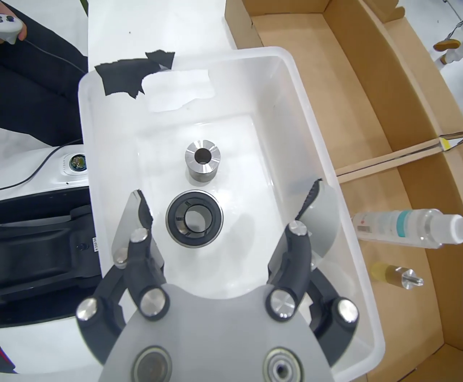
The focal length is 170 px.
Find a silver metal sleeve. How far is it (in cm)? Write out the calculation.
Pixel: (202, 159)
Opposite edges: (186, 163), (220, 158)
Apparent size = √((220 − 186)² + (163 − 158)²) = 34 px
Real size ≈ 3.6 cm
Distance from the camera = focal length × real size ÷ apparent size = 170 × 3.6 ÷ 34 = 18.0 cm
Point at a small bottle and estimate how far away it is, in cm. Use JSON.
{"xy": [404, 228], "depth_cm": 16.4}
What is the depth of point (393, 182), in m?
0.257
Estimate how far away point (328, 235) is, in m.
0.089
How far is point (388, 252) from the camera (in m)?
0.235
